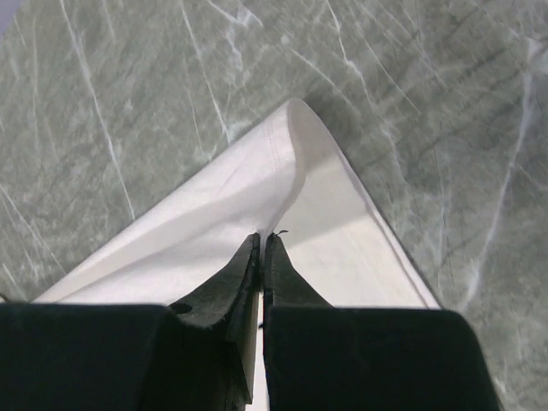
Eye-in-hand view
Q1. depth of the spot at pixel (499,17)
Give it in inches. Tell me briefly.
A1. That's 6.4in.

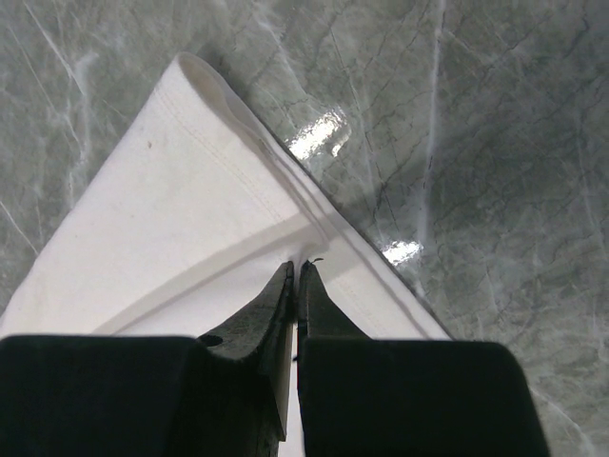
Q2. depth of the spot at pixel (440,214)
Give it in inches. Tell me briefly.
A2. That's 5.9in.

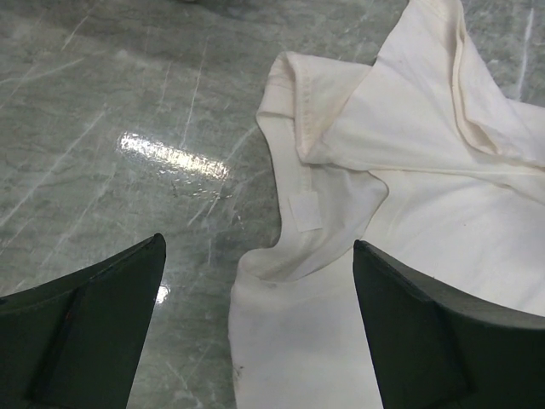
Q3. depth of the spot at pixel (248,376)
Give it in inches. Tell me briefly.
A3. That's 10.4in.

